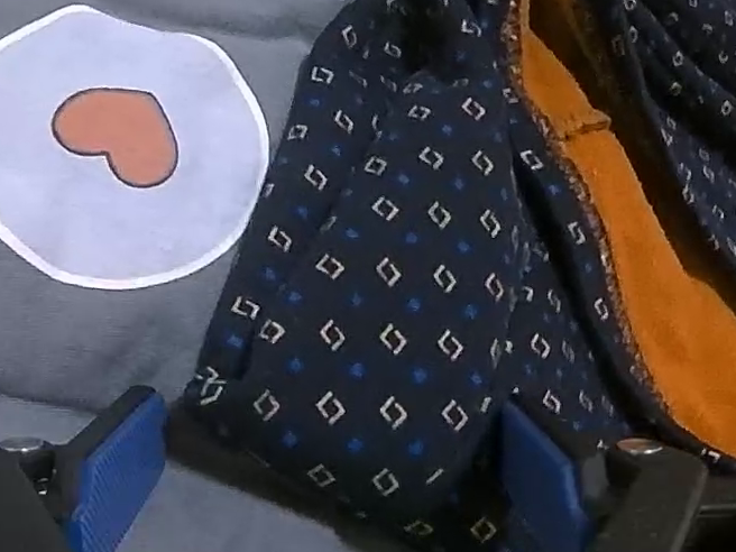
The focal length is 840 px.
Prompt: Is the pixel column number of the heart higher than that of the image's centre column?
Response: no

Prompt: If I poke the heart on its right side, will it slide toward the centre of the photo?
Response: no

